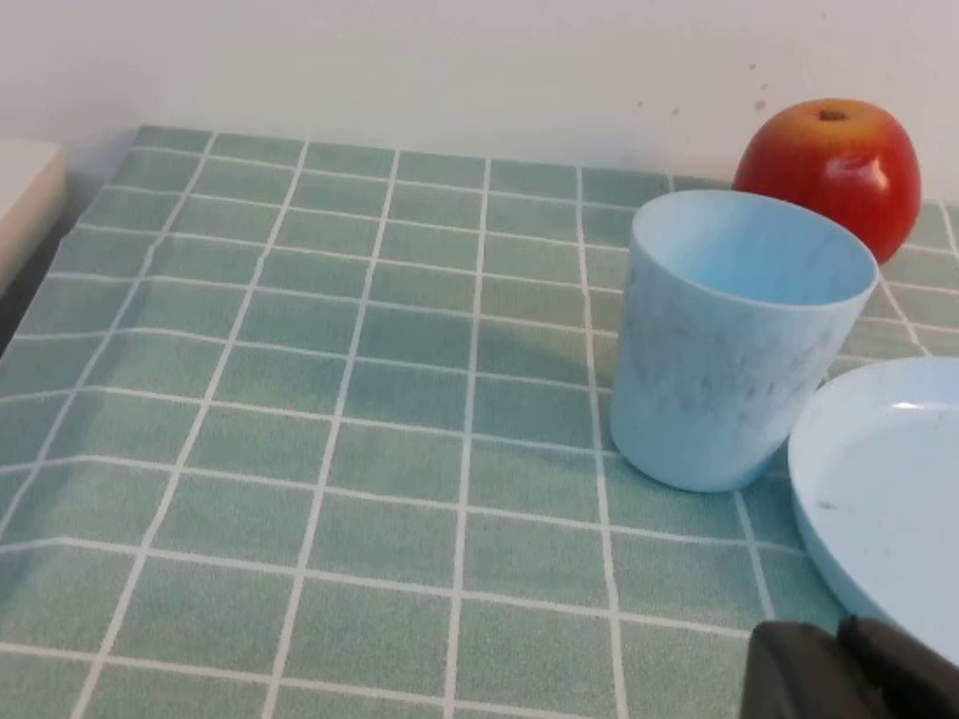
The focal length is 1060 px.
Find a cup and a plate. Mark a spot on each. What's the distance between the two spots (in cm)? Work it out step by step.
Cup: pixel (694, 388), depth ≈ 34.8 cm
Plate: pixel (884, 444), depth ≈ 40.8 cm
Offset in the image plane ≈ 8.9 cm
Depth offset = 40.8 − 34.8 = 6.0 cm
Straight-line distance = √(offset in the image plane² + depth offset²) = √(8.9² + 6.0²) = 10.7 cm
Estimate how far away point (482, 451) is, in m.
0.391
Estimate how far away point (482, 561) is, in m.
0.345
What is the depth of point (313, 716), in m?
0.292
